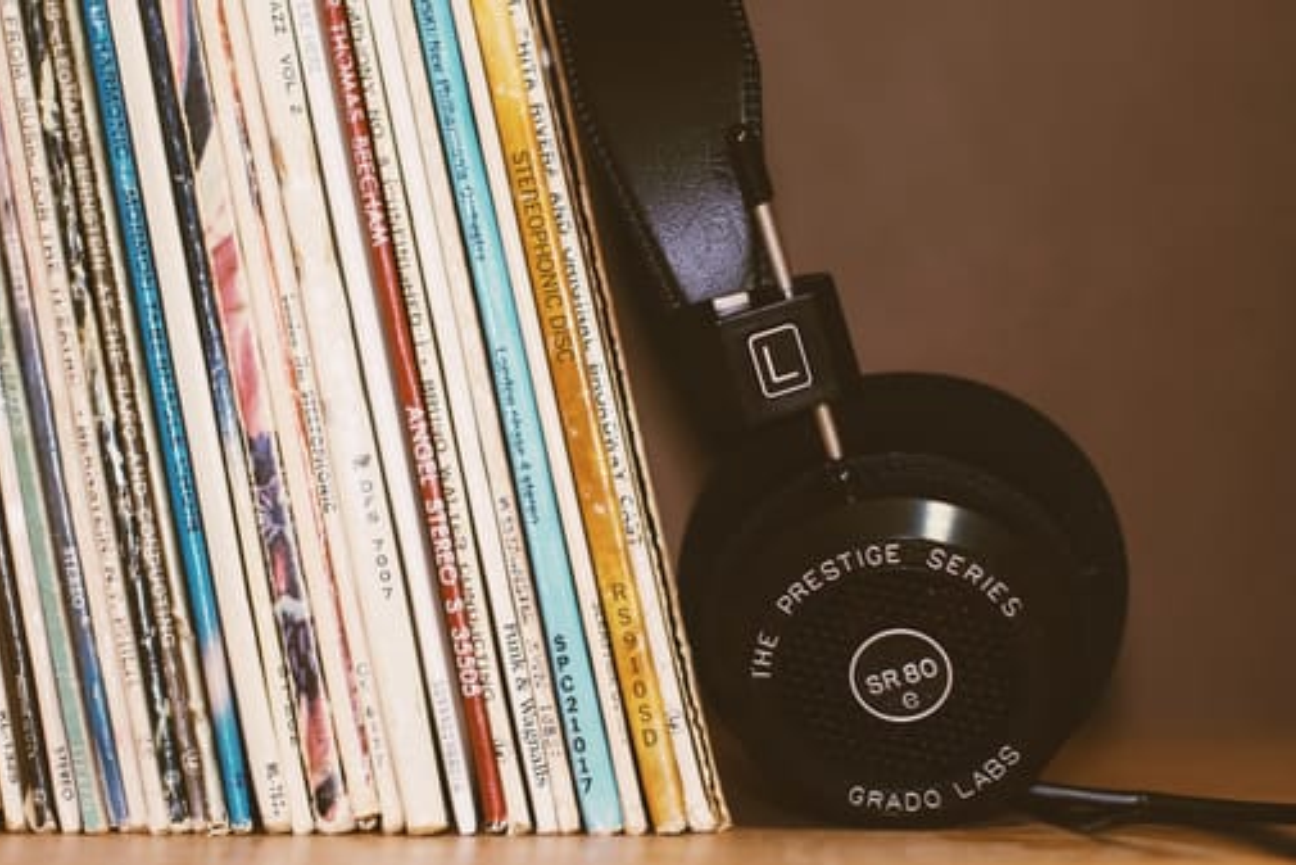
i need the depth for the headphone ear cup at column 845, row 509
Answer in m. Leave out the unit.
0.404
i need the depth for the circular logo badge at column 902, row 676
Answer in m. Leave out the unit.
0.408
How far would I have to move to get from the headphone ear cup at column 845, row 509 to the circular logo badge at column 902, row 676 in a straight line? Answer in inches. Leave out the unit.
1.2
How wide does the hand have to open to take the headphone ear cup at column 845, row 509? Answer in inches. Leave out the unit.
2.9
